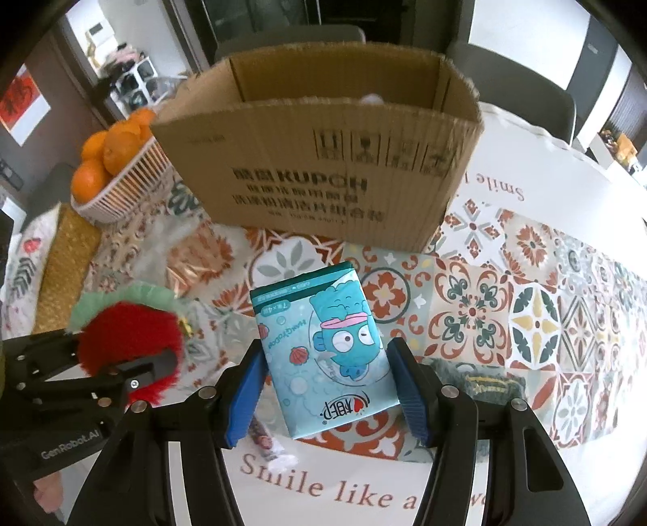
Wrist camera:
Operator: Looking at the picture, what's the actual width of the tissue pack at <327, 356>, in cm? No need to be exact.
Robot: About 5 cm
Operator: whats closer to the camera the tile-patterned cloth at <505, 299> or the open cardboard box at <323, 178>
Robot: The open cardboard box
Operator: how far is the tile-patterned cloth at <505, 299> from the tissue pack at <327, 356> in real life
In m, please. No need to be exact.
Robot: About 0.22 m
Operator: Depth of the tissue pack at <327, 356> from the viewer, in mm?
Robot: About 99 mm
